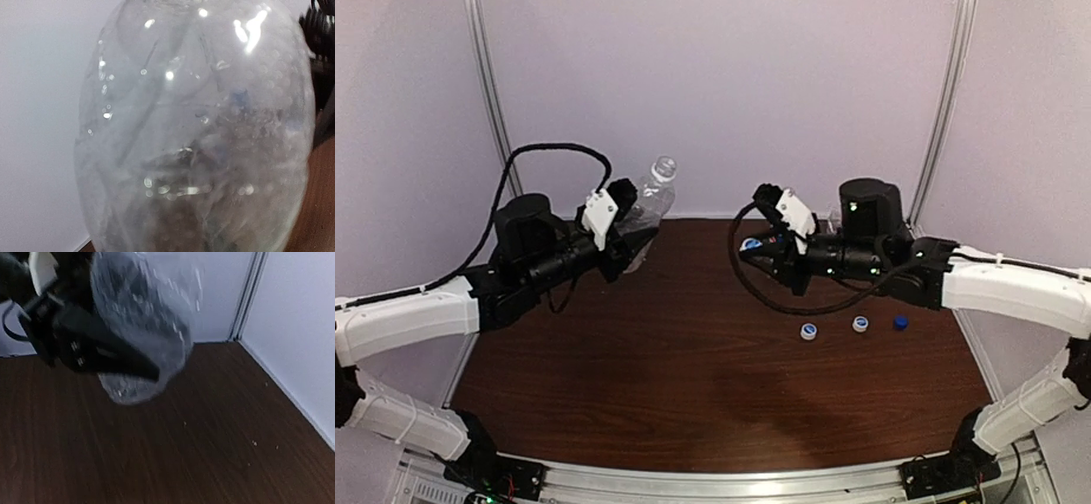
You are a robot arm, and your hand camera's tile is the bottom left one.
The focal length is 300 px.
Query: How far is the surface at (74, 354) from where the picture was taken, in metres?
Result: ~0.203 metres
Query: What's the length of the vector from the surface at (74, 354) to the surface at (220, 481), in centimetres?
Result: ~35.7 centimetres
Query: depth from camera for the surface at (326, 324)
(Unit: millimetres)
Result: ~593 millimetres
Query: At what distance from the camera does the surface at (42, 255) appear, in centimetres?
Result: ~17.2 centimetres
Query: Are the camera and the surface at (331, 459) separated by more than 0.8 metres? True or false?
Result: False
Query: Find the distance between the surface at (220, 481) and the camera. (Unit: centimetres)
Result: ~46.7 centimetres
